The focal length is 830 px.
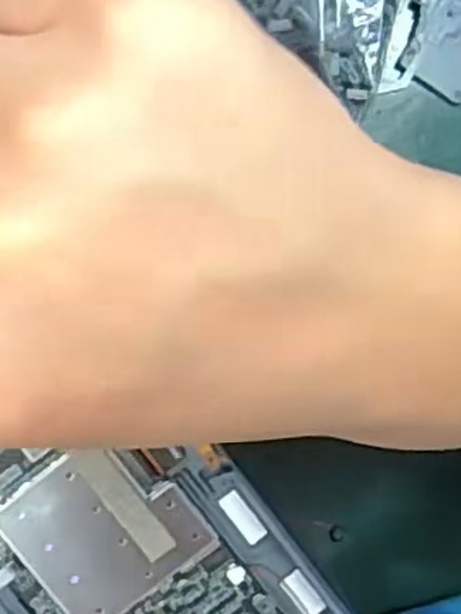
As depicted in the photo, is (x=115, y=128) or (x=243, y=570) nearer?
(x=115, y=128)

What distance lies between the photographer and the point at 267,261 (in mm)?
117

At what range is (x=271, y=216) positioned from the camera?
0.379 feet

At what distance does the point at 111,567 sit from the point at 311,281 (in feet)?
0.337

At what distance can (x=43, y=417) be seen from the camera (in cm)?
11.3

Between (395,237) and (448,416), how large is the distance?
39mm

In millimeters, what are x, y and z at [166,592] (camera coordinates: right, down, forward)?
(-15, 68, 195)

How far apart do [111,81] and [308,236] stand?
36 millimetres

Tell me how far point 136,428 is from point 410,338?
0.048 meters

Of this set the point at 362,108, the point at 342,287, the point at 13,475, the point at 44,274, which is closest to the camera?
the point at 44,274

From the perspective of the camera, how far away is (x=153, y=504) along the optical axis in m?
0.192

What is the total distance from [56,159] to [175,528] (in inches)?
4.52

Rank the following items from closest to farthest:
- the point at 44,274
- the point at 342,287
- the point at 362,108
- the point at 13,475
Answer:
the point at 44,274 < the point at 342,287 < the point at 13,475 < the point at 362,108

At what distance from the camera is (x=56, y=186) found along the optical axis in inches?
4.03

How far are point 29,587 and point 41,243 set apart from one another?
0.381ft

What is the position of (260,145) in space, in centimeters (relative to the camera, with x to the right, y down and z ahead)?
(0.4, -2.2, 11.3)

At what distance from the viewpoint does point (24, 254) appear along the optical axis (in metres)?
0.102

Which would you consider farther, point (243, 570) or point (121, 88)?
point (243, 570)

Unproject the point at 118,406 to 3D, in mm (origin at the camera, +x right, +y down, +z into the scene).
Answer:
(-16, 14, 118)

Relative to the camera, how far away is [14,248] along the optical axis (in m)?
0.102

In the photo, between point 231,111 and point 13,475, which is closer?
point 231,111

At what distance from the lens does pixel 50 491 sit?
0.617 ft

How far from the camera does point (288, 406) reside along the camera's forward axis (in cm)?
13.4
